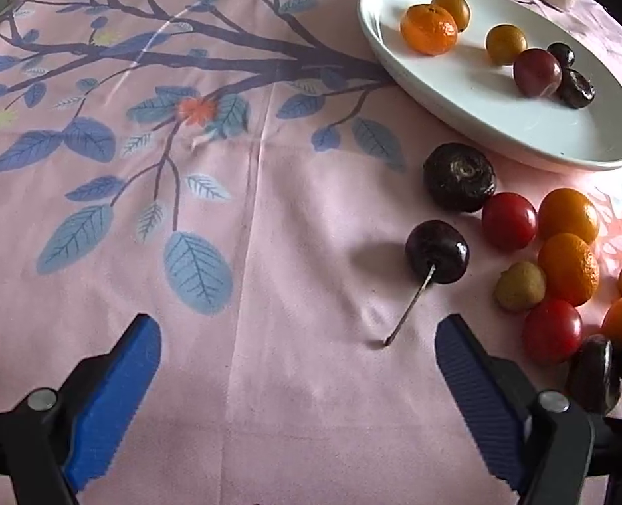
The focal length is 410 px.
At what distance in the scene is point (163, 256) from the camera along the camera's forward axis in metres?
0.175

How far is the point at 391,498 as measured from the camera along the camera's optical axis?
0.134 metres

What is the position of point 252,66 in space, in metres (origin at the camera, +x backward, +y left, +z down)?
(-0.255, 0.039, -0.126)

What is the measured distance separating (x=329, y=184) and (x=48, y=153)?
165 mm

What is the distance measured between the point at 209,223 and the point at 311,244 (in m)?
0.048

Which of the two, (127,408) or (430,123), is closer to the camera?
(127,408)

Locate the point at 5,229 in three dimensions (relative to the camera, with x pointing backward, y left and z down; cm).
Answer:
(-16.9, 15.8, -0.7)

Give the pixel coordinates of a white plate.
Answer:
[483, 119]

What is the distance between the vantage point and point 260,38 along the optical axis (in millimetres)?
277

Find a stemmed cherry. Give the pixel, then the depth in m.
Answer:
(436, 252), 0.172 m

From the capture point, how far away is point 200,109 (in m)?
0.228

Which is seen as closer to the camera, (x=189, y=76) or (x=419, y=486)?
(x=419, y=486)

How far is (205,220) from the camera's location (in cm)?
18.8

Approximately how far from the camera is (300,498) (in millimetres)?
131

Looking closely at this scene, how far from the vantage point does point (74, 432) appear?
0.066 metres

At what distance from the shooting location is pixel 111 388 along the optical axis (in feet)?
0.275

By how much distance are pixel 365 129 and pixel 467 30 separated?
0.186 meters

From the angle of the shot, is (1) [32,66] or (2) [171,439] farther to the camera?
(1) [32,66]

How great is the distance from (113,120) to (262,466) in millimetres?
205
